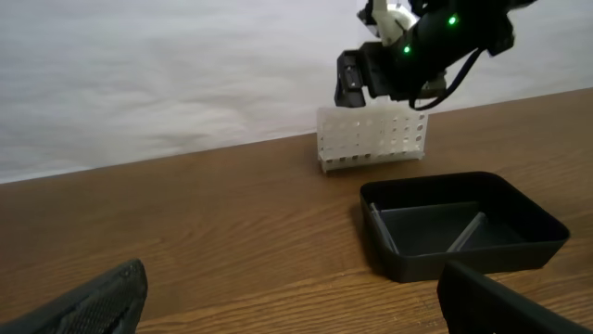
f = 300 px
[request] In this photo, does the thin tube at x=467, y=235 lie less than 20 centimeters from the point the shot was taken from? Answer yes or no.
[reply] no
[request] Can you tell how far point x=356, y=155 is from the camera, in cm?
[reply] It's roughly 50.5 centimeters from the lens.
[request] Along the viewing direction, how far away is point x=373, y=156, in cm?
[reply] It's 51.2 centimeters away.
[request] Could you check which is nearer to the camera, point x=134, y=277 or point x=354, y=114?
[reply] Should be point x=134, y=277.
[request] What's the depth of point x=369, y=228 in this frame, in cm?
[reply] The camera is 36.2 centimeters from point x=369, y=228.
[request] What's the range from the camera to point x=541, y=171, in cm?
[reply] I'd estimate 46.8 centimeters.
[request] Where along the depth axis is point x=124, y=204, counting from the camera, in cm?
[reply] I'd say 47.2 centimeters.
